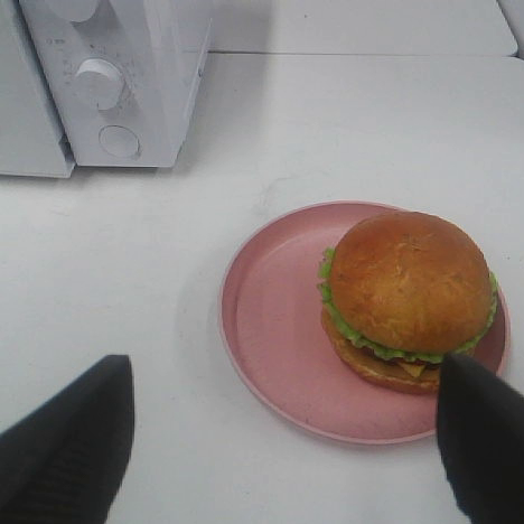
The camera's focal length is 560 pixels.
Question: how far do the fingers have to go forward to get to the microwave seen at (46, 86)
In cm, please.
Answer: Approx. 39.5cm.

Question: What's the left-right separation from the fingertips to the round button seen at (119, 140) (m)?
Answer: Just about 0.142m to the left.

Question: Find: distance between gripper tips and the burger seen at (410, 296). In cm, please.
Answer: 21.9cm, roughly.

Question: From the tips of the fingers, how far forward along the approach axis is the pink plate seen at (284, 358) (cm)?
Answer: I'd say 24.5cm.

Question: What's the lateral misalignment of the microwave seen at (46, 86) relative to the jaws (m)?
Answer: Maybe 0.194m to the left.

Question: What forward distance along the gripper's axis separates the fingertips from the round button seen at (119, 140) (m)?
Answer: Roughly 0.409m.

